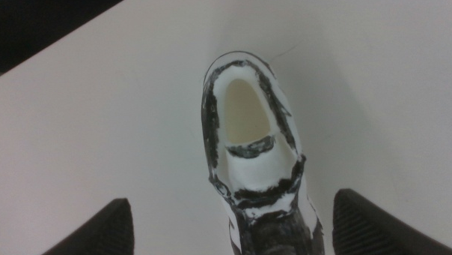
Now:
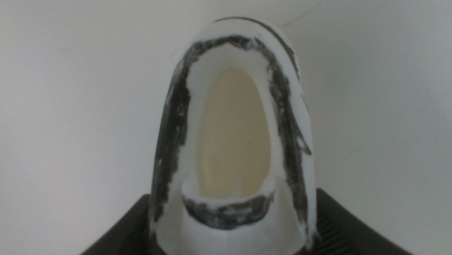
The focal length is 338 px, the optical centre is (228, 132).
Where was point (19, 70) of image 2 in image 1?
[83, 89]
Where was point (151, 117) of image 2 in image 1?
[185, 119]
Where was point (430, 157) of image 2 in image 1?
[372, 137]
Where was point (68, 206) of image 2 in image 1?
[118, 190]
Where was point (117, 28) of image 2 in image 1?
[161, 58]
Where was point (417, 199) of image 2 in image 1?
[367, 165]
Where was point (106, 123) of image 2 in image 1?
[150, 125]
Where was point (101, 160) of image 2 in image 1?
[146, 152]
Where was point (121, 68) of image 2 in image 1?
[163, 85]
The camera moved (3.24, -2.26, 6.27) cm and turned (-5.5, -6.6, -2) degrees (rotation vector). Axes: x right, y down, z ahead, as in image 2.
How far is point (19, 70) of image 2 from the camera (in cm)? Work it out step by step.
Same point in image 1: (83, 89)
Lens distortion: small
Without the rotation = (83, 89) rotated by (5.5, 6.6, 2) degrees = (127, 54)
Parallax in x = 127 - 19 = 108 px
Pixels from centre = 127 - 228 = -101 px
Depth = (focal length · move right - pixels from centre · move ahead) / parallax = (338 · 3.24 - (-101) · 6.27) / 108 = (1095.12 - (-633.27)) / 108 = 1728.39 / 108 = 16.0 cm
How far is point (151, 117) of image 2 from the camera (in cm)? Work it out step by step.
Same point in image 1: (185, 119)
Lens distortion: small
Without the rotation = (185, 119) rotated by (5.5, 6.6, 2) degrees = (225, 86)
Parallax in x = 225 - 151 = 74 px
Pixels from centre = 225 - 228 = -3 px
Depth = (focal length · move right - pixels from centre · move ahead) / parallax = (338 · 3.24 - (-3) · 6.27) / 74 = (1095.12 - (-18.81)) / 74 = 1113.93 / 74 = 15.1 cm
